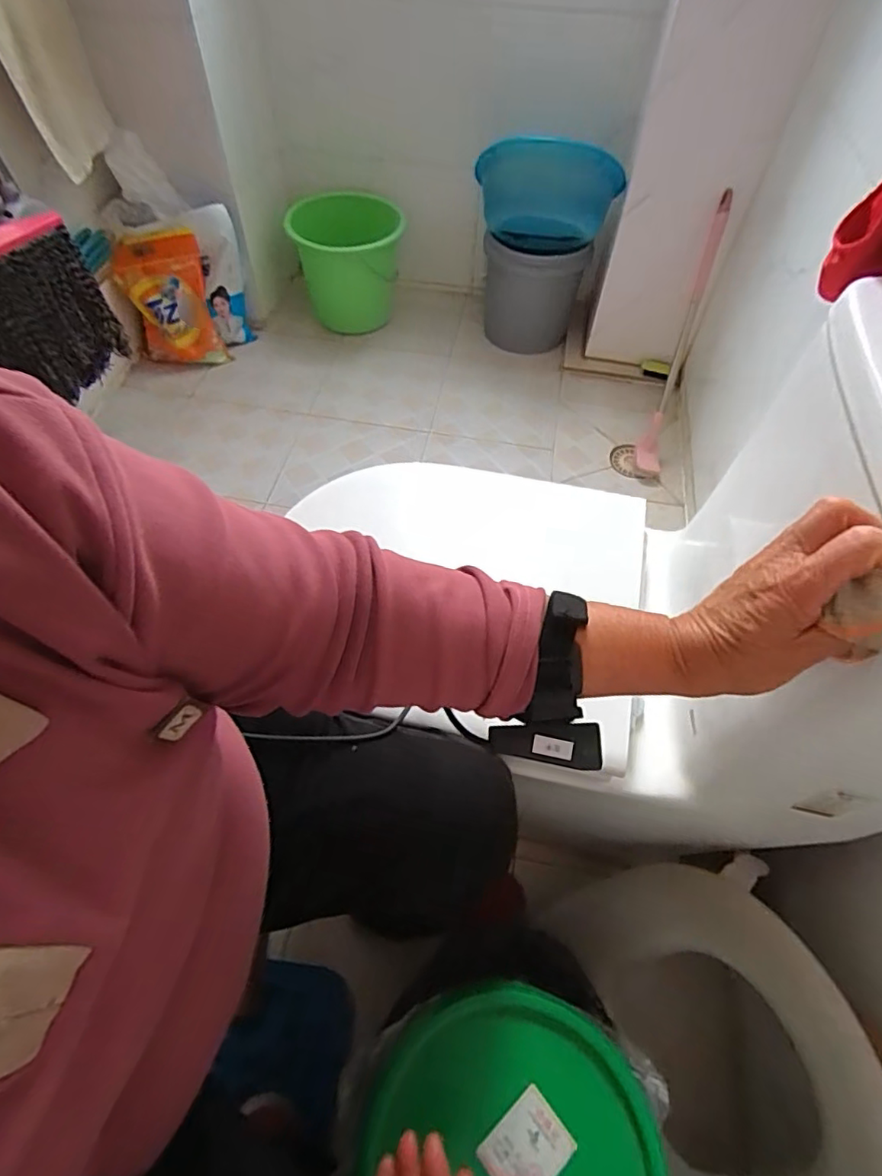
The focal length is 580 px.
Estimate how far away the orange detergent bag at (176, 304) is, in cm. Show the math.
Edge pixels: (148, 229), (186, 365)
Physical size ≈ 35.6 cm
Size in the image = √((186 − 148)² + (365 − 229)²) = 141 px
Depth = focal length × physical size / size in the image = 580 × 35.6 / 141 = 146.4 cm
